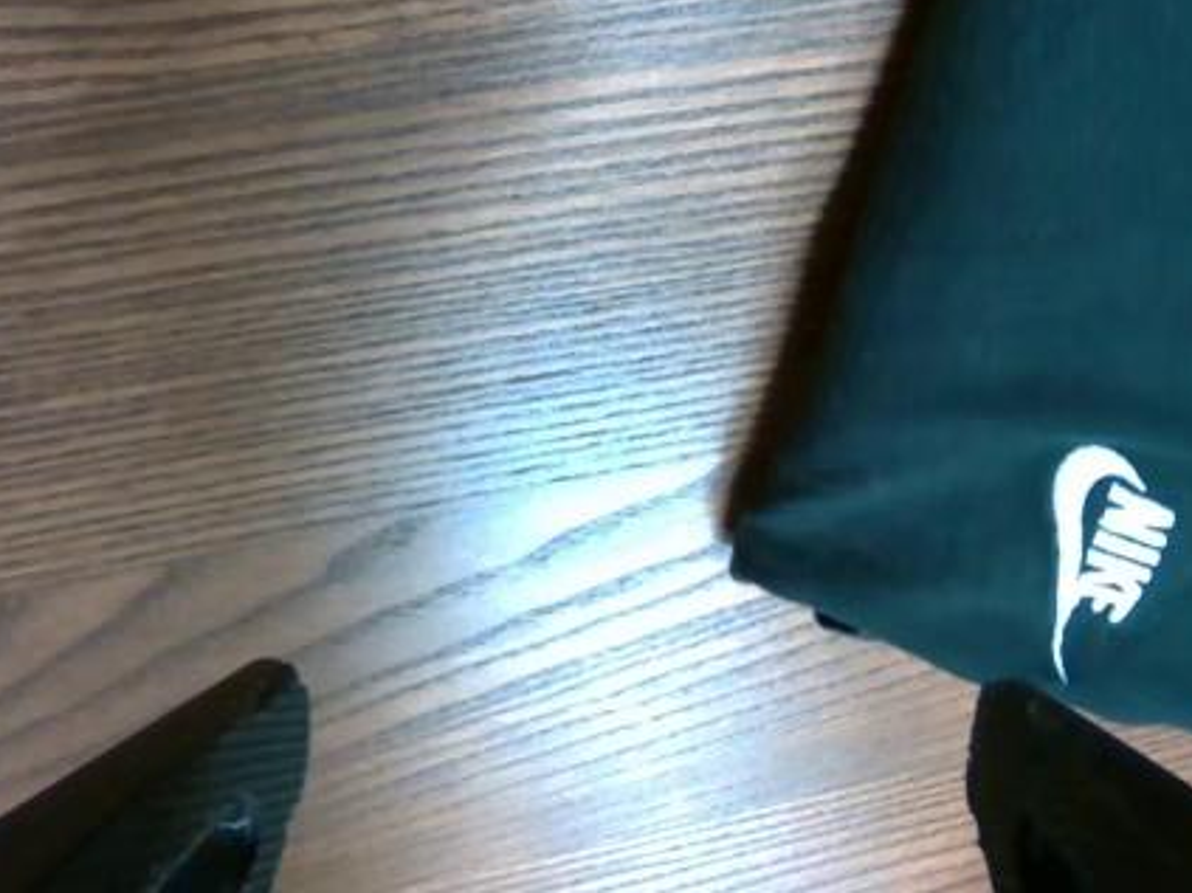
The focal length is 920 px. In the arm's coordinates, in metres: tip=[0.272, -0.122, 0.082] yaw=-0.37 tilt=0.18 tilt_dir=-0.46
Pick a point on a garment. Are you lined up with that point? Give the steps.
Garment: at (1179, 342)
Going straight down, the gripper lands at: (557, 344)
Gap right in the image ≈ 0.126 m
Gap up in the image ≈ -0.002 m
Image right, in the arm's axes = (cos(yaw), sin(yaw)) = (cos(-0.37), sin(-0.37)) = (0.932, -0.362)
Image up, in the arm's axes = (-sin(yaw), cos(yaw)) = (0.362, 0.932)
Move = gap right × image right + gap up × image up = 0.126 × (0.932, -0.362) + (-0.002) × (0.362, 0.932) = (0.117, -0.047) m
Goal = tip + move = (0.272, -0.122) + (0.117, -0.047) = (0.389, -0.169) m
Length of the move = √(0.117² + (-0.047)²) = 0.126 m
Lined up (within 0.02 m)? 0.126 ≥ 0.02, so no
